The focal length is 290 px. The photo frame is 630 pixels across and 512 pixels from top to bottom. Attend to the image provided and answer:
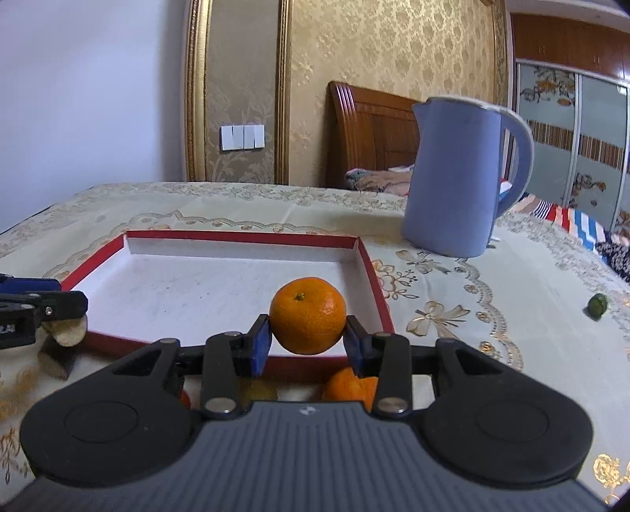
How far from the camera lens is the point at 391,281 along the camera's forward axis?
32.9 centimetres

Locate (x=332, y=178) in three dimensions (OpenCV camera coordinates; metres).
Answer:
(0.117, -0.324, 1.298)

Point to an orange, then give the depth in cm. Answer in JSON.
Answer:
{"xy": [308, 320], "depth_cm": 12.5}

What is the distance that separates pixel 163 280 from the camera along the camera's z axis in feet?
1.010

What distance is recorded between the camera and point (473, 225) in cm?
37.7

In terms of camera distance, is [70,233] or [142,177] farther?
[142,177]

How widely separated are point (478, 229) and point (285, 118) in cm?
91.3

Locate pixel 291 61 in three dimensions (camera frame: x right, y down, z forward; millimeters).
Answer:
(-62, -782, 1035)

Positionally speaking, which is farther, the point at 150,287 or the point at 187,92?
the point at 187,92

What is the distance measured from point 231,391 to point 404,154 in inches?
61.82

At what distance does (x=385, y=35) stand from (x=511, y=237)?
53.07 inches

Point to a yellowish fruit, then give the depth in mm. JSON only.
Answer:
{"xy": [258, 392], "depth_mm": 163}

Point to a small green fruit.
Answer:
[597, 304]

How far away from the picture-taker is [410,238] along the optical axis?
1.428 feet

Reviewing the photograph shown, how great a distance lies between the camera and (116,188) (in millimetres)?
706

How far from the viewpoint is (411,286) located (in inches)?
12.55

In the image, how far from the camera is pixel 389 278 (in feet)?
1.094

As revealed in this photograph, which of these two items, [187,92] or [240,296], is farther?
[187,92]

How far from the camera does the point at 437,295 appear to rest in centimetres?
30.3

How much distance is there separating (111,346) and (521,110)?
384.4cm

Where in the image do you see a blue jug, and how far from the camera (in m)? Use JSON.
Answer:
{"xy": [457, 177], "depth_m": 0.363}
